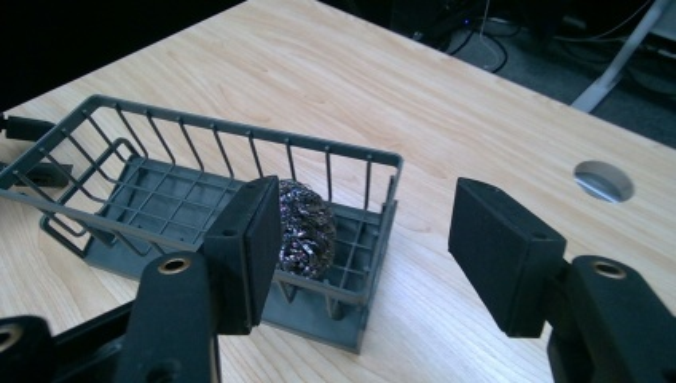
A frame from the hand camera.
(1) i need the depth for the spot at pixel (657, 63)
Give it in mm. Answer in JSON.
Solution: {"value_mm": 1486}
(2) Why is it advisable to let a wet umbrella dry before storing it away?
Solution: Drying it first helps to prevent mould and unpleasant odours.
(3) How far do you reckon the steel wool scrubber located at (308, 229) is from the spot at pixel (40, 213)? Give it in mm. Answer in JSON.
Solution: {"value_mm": 285}
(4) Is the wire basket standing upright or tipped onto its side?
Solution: The wire basket is standing upright.
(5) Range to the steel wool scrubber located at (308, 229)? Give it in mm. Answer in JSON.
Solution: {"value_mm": 189}
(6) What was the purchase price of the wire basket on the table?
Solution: The photo cannot show this.
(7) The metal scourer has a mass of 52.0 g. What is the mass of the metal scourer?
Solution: 52.0 g.
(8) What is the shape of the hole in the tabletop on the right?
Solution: Round.
